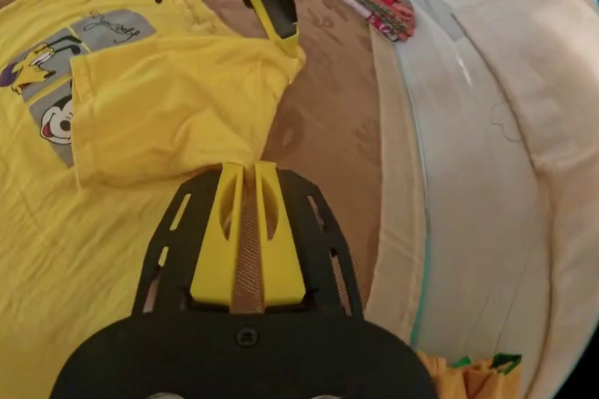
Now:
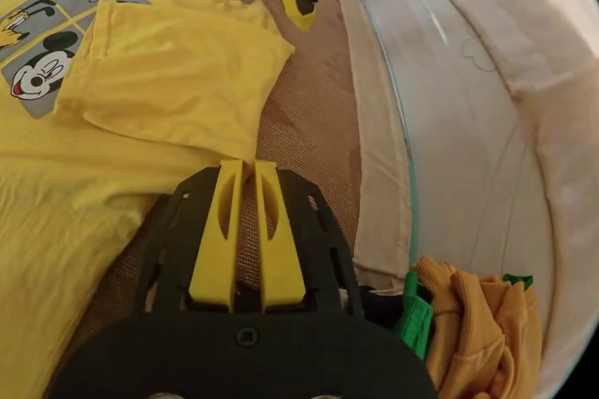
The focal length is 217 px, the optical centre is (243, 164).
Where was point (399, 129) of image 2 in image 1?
[423, 200]
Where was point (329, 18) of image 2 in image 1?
[362, 74]
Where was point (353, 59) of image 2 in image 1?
[382, 122]
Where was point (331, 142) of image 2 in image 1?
[349, 222]
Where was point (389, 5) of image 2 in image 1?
[421, 57]
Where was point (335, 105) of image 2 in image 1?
[358, 179]
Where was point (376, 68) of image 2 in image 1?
[405, 129]
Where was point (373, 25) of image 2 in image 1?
[405, 79]
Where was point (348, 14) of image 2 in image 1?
[380, 68]
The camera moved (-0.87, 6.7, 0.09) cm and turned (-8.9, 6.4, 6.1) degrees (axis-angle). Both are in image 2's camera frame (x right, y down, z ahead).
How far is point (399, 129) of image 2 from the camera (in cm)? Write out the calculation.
Match in image 1: (423, 200)
Lens distortion: too large to triangulate
Estimated depth: about 50.5 cm
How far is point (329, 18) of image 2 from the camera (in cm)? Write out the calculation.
Match in image 1: (362, 74)
Lens distortion: too large to triangulate
Estimated depth: about 60.4 cm
